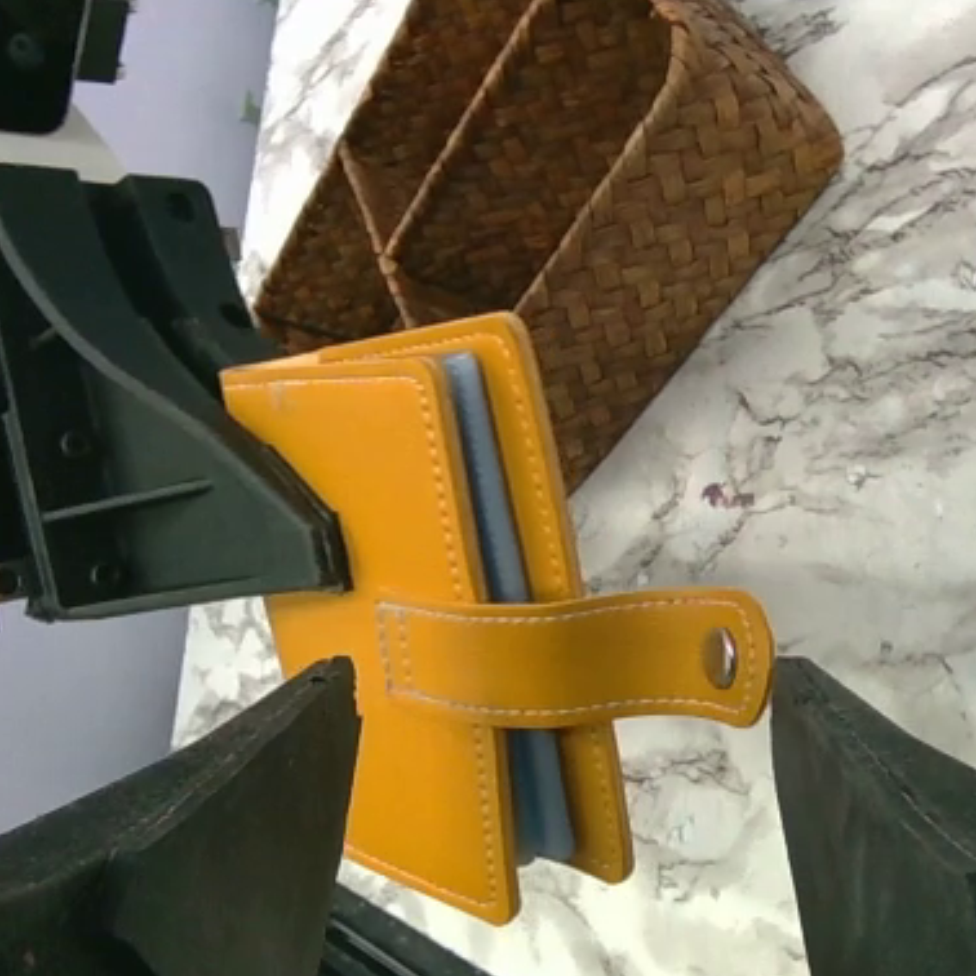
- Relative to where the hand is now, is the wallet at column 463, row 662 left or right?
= left
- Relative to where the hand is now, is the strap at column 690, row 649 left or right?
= right
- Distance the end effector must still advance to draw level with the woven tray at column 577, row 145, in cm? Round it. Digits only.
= 31
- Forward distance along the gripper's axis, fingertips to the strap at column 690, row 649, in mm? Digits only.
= 14
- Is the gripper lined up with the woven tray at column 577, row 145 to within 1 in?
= no
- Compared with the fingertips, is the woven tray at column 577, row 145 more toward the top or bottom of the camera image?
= top
